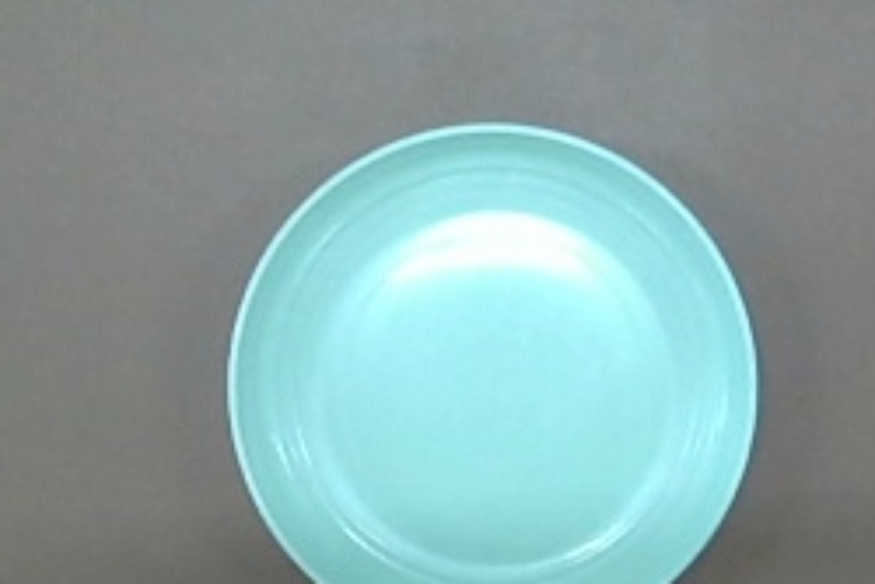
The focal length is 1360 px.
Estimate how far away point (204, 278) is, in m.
0.526
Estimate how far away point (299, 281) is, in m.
0.513
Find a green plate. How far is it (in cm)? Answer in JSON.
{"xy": [491, 347], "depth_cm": 52.5}
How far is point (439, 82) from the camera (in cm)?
51.6
